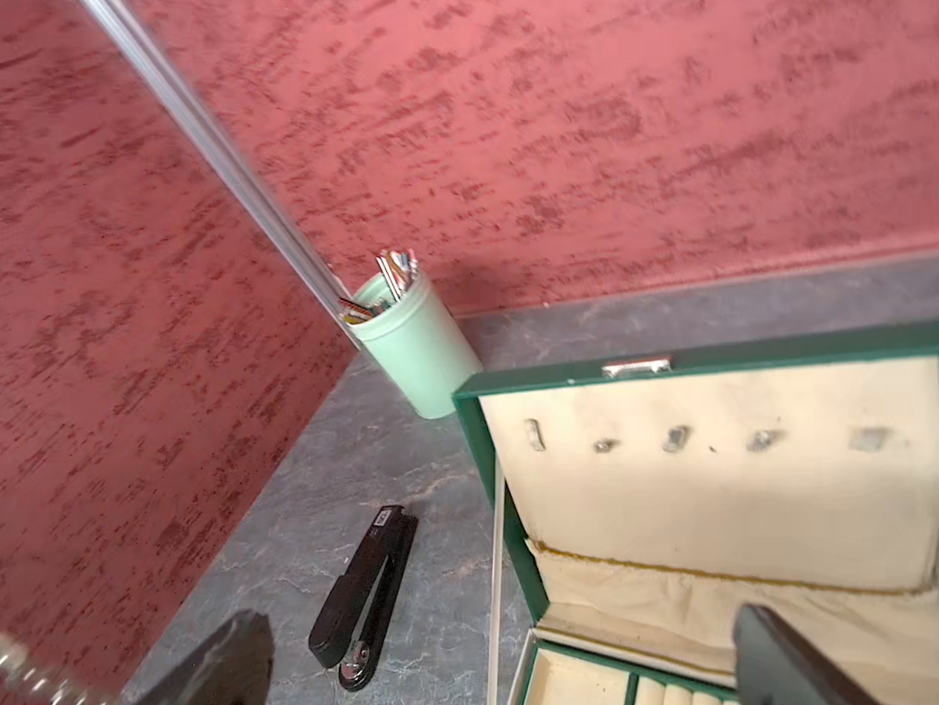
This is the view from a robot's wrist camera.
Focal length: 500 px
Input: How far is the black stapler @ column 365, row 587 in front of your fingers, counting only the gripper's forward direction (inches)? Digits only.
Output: 10.1
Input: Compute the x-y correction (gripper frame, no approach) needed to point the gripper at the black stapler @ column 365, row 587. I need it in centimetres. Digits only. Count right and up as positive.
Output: [-11.9, -29.7]
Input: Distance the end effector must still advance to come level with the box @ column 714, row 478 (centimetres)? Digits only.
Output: 14.3
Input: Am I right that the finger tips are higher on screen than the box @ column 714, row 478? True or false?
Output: False.
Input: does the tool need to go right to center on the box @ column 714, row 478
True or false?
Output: True.
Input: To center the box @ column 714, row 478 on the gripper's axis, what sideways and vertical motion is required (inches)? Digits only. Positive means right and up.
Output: [4.4, -3.3]
